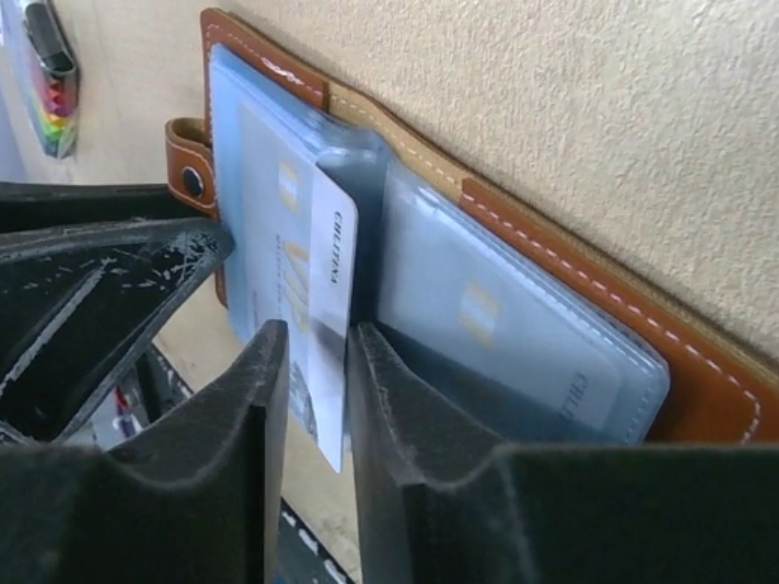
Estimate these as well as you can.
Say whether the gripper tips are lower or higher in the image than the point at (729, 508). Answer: Higher
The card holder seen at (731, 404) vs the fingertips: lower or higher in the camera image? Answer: Lower
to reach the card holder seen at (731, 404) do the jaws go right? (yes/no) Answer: Yes
